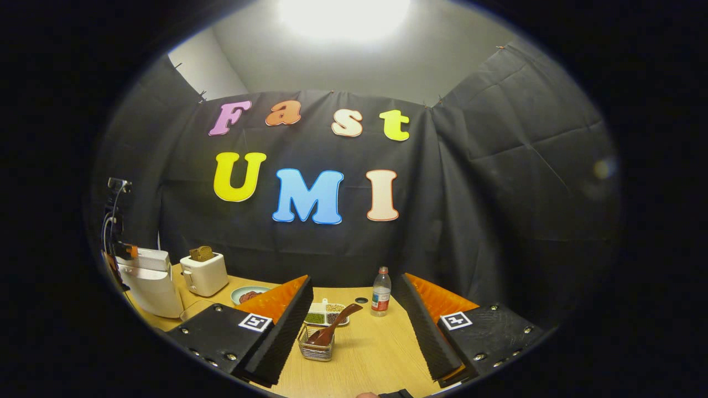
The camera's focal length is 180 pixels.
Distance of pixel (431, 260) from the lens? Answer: Roughly 31 in.
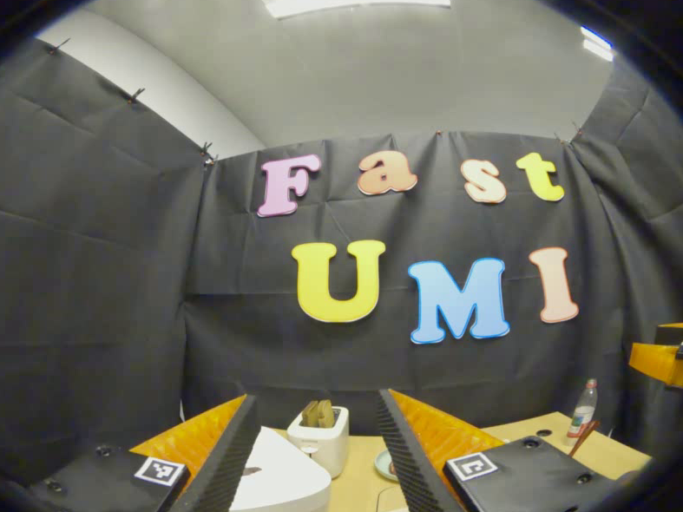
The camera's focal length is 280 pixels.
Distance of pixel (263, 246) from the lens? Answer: Roughly 45 in.
